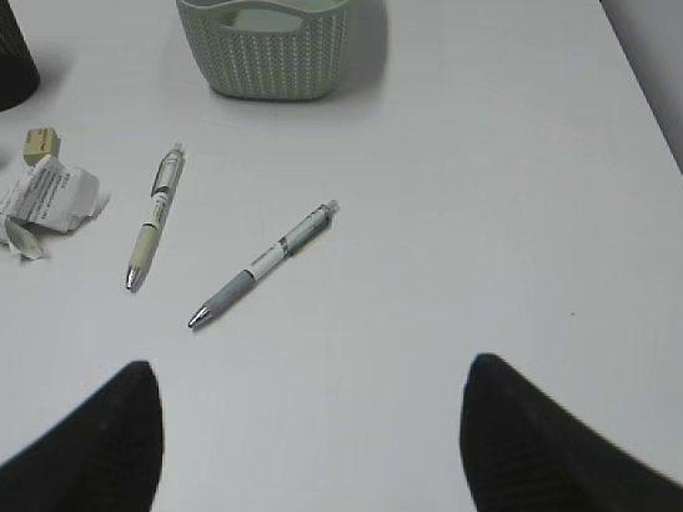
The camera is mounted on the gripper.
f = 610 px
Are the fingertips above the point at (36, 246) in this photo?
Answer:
no
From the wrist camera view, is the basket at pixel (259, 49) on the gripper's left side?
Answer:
yes
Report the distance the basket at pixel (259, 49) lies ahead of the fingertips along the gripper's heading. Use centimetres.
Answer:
41.5 centimetres
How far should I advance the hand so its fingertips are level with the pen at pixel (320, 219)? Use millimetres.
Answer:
316 millimetres
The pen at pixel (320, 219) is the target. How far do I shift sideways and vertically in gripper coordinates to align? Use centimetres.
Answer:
1.0 centimetres to the right, 7.1 centimetres down
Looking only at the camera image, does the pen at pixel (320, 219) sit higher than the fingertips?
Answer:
yes
